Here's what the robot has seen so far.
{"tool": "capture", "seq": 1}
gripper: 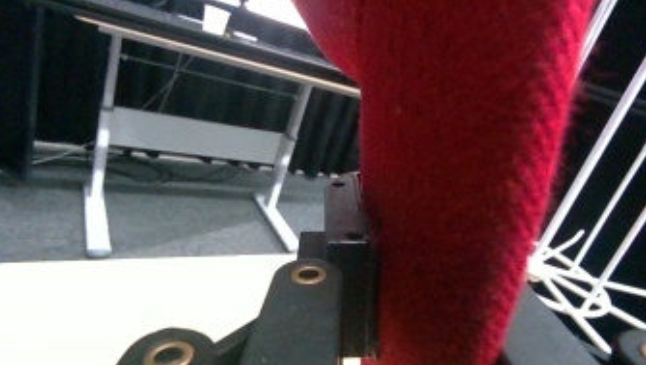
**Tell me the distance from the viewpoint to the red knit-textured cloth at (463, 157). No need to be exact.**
2 inches

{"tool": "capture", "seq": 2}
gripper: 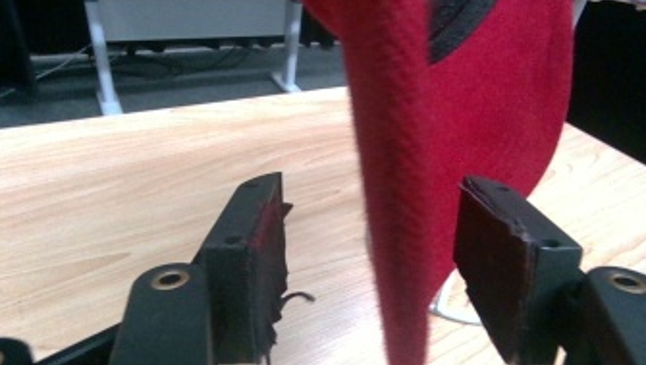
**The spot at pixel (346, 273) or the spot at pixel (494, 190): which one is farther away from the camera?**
The spot at pixel (346, 273)

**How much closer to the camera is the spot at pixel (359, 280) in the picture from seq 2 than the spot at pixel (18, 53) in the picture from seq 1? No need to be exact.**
39 inches

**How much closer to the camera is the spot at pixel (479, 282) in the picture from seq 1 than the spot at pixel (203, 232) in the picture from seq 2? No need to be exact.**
10 inches

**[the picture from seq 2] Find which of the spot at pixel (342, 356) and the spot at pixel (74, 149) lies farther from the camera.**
The spot at pixel (74, 149)

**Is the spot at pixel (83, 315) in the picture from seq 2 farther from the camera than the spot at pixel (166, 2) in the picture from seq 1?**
Nope

